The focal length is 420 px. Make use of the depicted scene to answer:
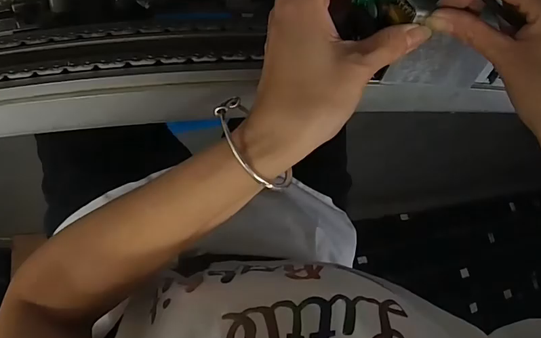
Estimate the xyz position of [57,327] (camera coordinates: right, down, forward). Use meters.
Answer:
(-0.125, 0.099, 0.217)

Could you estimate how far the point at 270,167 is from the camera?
8.19 inches

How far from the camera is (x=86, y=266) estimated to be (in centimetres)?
22.1

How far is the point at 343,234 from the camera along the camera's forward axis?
0.46 metres

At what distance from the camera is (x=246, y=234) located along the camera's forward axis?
0.39m

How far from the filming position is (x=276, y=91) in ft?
0.67

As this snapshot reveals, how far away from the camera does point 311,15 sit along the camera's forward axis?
0.660ft

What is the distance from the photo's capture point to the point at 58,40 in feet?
0.76

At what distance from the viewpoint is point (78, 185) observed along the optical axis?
41.9 centimetres

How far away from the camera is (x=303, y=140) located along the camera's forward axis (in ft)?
0.67
